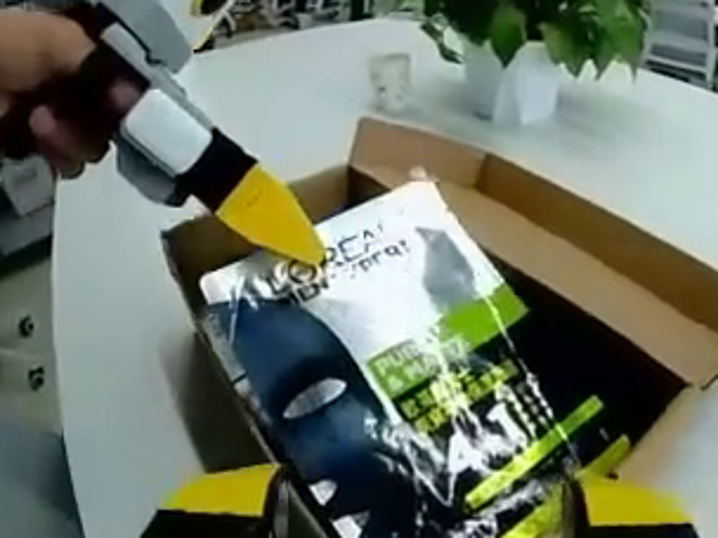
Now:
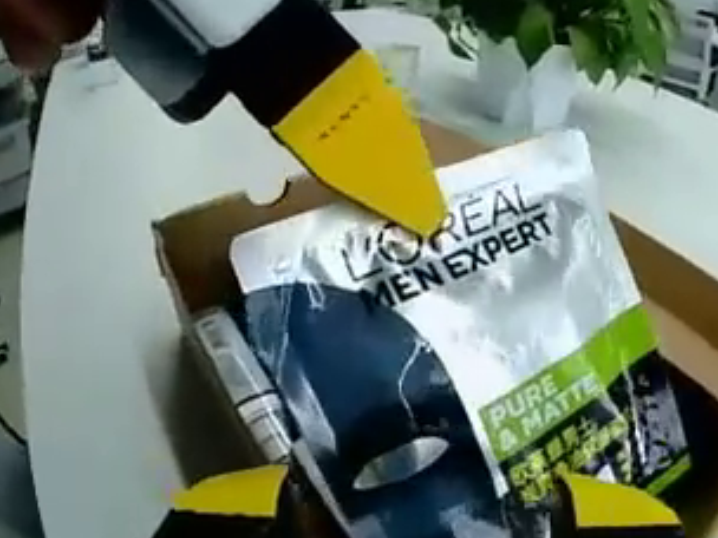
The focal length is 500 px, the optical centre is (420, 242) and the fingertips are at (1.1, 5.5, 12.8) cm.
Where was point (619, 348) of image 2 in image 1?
[494, 319]
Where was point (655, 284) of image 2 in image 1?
[615, 254]
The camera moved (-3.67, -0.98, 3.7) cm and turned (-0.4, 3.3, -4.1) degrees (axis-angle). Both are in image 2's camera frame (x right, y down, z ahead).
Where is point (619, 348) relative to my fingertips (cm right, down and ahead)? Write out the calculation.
In image 1: (494, 319)
Lens distortion: too large to triangulate
Depth by eye ≈ 13.9 cm
Right of the camera ≈ 6.0 cm
Down from the camera ≈ 3.2 cm
From the fingertips = (right, down, depth) − fingertips = (6.0, 3.2, 13.9) − (1.1, 5.5, 12.8) = (4.9, -2.3, 1.1) cm
Would the fingertips close on that exact spot? no
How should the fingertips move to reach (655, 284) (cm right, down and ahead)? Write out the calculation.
In image 1: (615, 254)
Lens distortion: too large to triangulate
Depth by eye ≈ 34.1 cm
Right of the camera ≈ 17.4 cm
Down from the camera ≈ 3.1 cm
From the fingertips = (right, down, depth) − fingertips = (17.4, 3.1, 34.1) − (1.1, 5.5, 12.8) = (16.3, -2.4, 21.3) cm
Would the fingertips close on that exact spot? no
